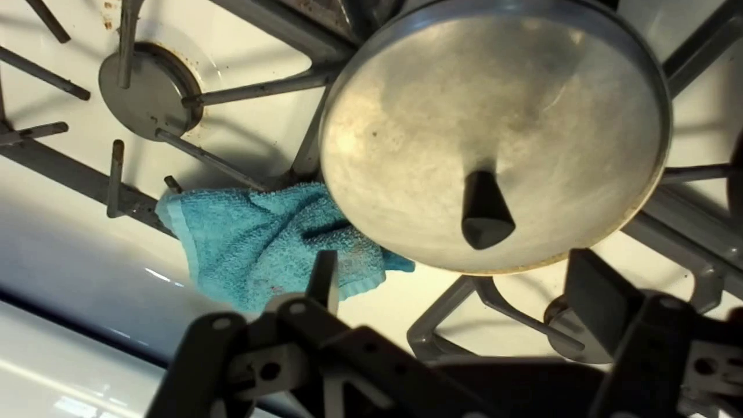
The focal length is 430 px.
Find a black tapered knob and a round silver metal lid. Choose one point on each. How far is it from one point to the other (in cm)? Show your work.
Black tapered knob: at (489, 225), depth ≈ 16.7 cm
Round silver metal lid: at (504, 87), depth ≈ 16.0 cm
Gap across the image ≈ 5.2 cm
Depth gap = 16.7 − 16.0 = 0.7 cm
Distance = √(gap across the image² + depth gap²) = √(5.2² + 0.7²) = 5.2 cm
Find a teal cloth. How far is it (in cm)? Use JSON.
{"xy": [253, 234], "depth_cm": 30.8}
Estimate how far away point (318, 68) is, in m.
0.250
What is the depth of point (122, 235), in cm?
38.6
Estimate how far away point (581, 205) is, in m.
0.202
